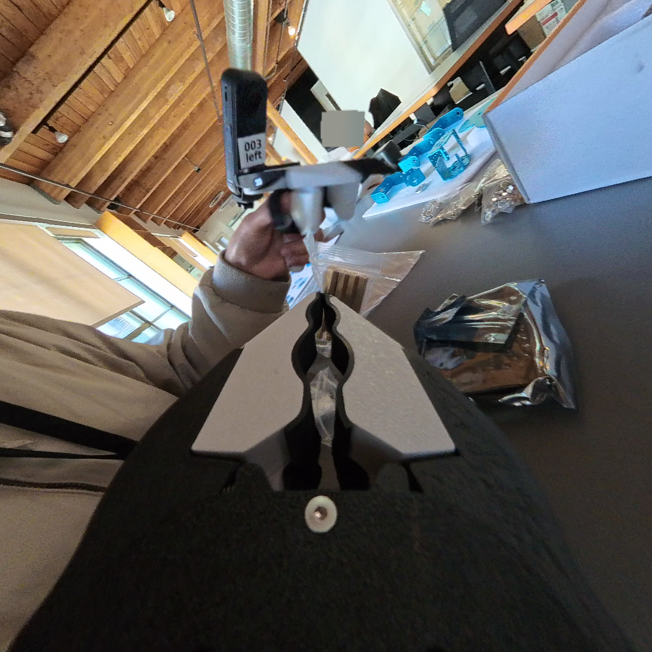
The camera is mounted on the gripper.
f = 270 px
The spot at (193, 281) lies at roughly 4.81 m from the camera.
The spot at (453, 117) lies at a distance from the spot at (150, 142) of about 6.02 m.
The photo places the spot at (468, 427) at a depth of 0.07 m.
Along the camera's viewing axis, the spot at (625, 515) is 0.09 m out.
